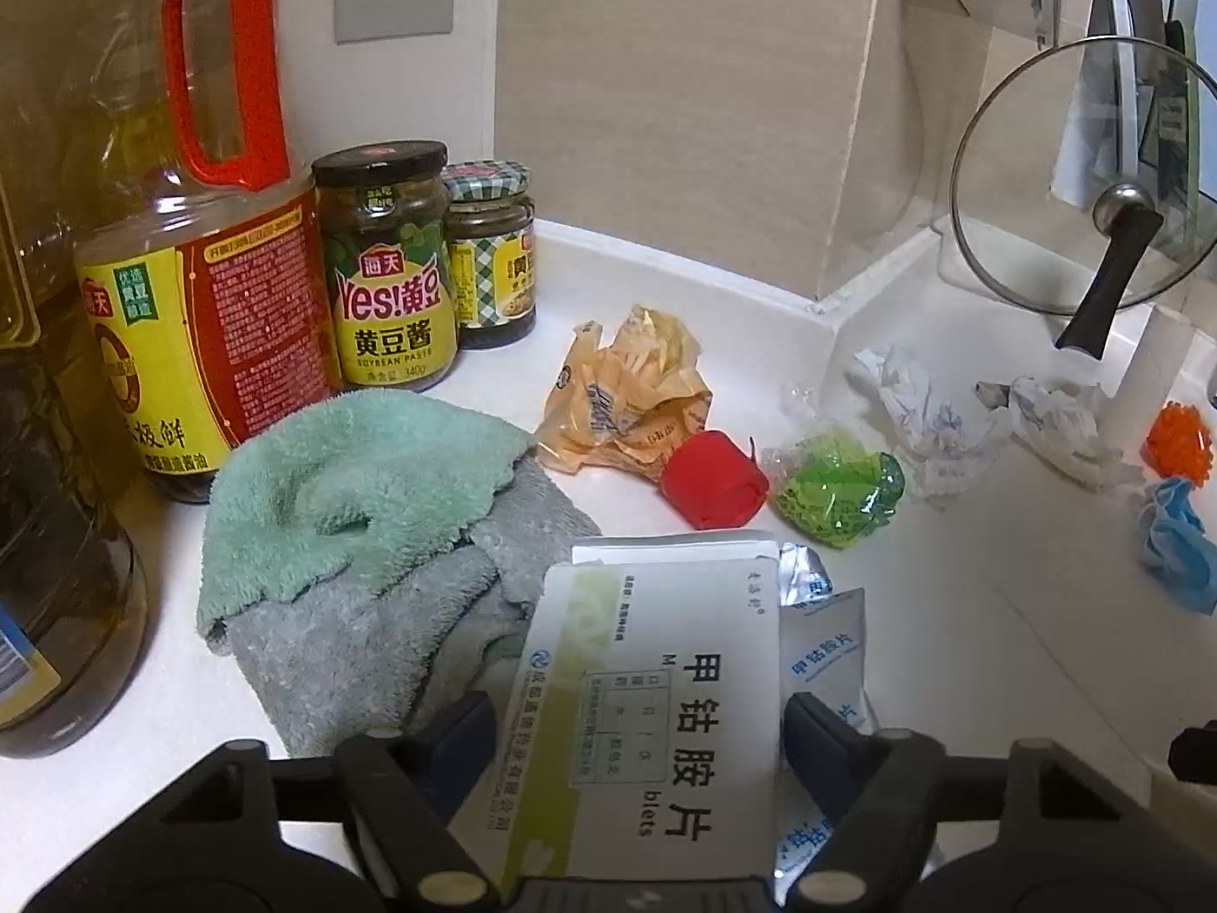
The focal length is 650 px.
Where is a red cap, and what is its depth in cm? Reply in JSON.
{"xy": [711, 479], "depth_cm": 24.2}
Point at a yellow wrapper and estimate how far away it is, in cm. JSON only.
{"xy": [629, 392], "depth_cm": 23.5}
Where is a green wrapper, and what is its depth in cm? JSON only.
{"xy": [843, 486], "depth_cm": 24.5}
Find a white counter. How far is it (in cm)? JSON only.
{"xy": [1049, 656], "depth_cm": 22.4}
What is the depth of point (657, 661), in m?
0.15
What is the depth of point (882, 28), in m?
0.21
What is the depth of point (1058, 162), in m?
0.49
